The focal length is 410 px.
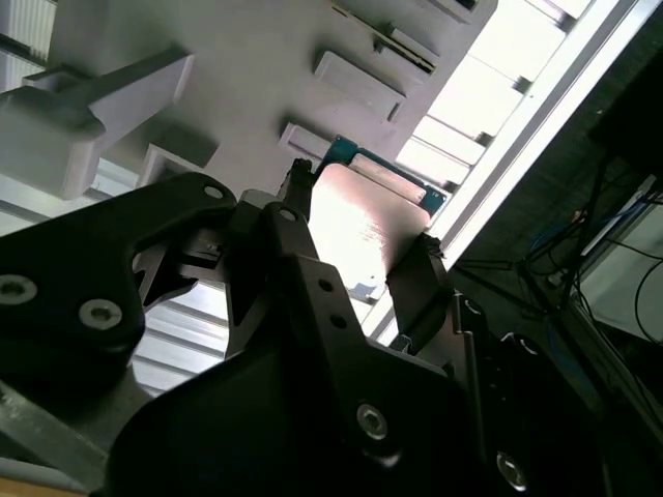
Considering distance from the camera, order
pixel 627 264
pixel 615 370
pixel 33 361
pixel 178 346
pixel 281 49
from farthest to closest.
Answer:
pixel 627 264
pixel 615 370
pixel 178 346
pixel 281 49
pixel 33 361

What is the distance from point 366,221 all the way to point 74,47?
0.718 feet

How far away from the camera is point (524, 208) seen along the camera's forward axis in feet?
4.105

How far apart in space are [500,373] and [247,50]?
0.227m

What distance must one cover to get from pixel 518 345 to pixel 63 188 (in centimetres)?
15.1

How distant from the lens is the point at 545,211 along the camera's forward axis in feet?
4.118

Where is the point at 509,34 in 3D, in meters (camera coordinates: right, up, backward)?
(0.108, 0.128, -0.245)

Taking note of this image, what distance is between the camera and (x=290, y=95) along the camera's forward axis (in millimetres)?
257

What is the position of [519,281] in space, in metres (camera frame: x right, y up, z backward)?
(0.570, -0.104, -1.229)

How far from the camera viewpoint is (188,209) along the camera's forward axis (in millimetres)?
96

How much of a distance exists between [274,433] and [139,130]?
260 mm

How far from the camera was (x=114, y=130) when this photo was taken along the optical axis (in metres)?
0.175

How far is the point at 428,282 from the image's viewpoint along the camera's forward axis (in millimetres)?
134

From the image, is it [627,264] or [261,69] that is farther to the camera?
[627,264]

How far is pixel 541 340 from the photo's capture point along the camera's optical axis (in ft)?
5.047

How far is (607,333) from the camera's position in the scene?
4.630 feet

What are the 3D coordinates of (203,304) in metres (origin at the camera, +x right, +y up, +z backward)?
(-0.110, -0.051, -0.357)

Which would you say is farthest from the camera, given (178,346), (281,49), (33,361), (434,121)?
(178,346)

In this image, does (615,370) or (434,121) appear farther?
(615,370)

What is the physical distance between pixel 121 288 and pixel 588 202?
130.3cm

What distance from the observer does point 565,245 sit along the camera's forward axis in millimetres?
1231

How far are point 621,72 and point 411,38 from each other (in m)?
1.119

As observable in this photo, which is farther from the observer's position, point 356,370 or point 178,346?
point 178,346
